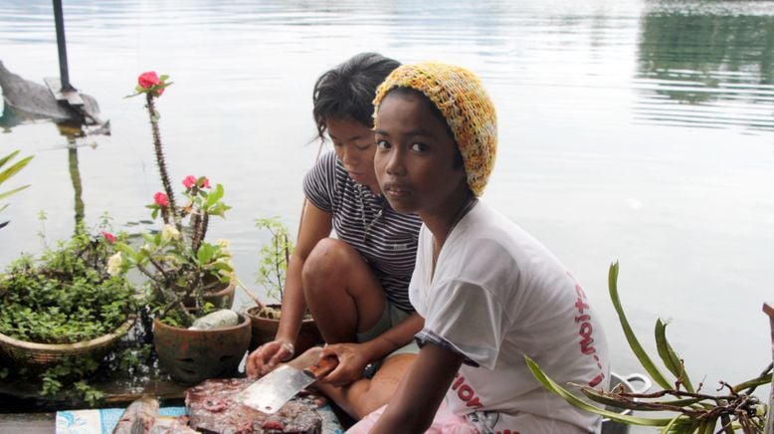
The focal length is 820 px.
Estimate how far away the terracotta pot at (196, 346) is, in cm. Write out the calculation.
Edge pixels: (153, 341), (250, 341)
True size: about 30.0 cm
Size in pixels = 250 - 153 = 97 px
Distance from the camera = focal length * true size / size in pixels = 820 * 30.0 / 97 = 253.6 cm
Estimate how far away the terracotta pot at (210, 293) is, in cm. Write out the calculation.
Edge pixels: (186, 299), (234, 299)
True size: about 16.8 cm
Size in pixels = 234 - 186 = 48 px
Distance from the camera = focal length * true size / size in pixels = 820 * 16.8 / 48 = 287.0 cm
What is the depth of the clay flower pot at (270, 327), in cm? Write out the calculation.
Edge pixels: (251, 335), (322, 338)
True size: about 23.8 cm
Size in pixels = sqrt((322 - 251)^2 + (338 - 335)^2) = 71 px
Distance from the camera = focal length * true size / size in pixels = 820 * 23.8 / 71 = 274.9 cm
